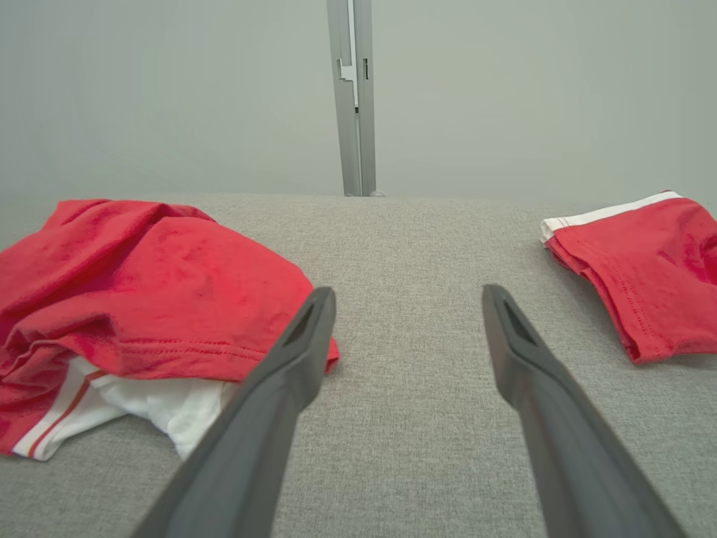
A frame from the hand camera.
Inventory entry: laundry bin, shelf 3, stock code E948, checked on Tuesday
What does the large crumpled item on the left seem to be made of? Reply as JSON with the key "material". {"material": "fabric"}
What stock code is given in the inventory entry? E948
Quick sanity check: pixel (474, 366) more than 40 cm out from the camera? No.
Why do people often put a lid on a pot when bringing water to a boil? A lid keeps heat in, so the water boils sooner.
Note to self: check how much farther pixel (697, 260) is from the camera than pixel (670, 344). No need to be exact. 5 cm.
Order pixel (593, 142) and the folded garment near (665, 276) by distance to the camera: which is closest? The folded garment near (665, 276).
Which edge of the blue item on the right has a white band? The item on the right is red, not blue, and its white band runs along the top edge.
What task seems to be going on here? The gripper seems to be handling or folding clothes.
